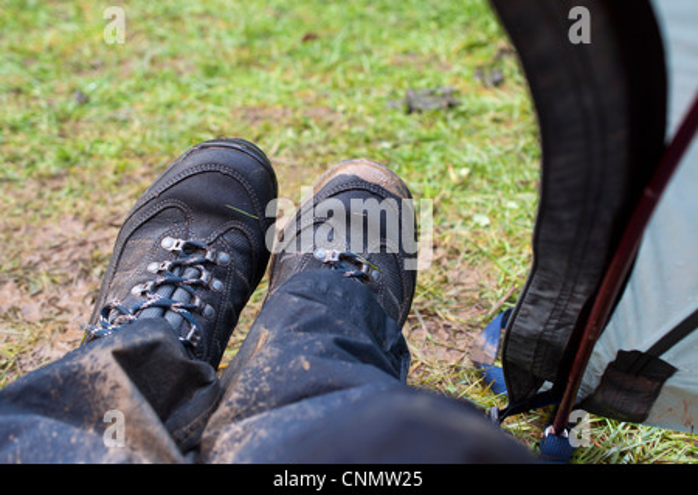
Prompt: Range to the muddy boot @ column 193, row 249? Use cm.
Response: Close to 64.5 centimetres.

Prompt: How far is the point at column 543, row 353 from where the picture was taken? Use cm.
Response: About 51.8 centimetres from the camera.

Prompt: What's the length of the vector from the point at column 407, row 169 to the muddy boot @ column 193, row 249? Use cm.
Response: Roughly 23.7 centimetres.

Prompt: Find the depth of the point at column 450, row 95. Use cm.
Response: Estimated at 88.3 centimetres.

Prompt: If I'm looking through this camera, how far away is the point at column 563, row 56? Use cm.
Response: I'd estimate 40.0 centimetres.

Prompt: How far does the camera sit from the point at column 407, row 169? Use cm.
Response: I'd say 79.7 centimetres.

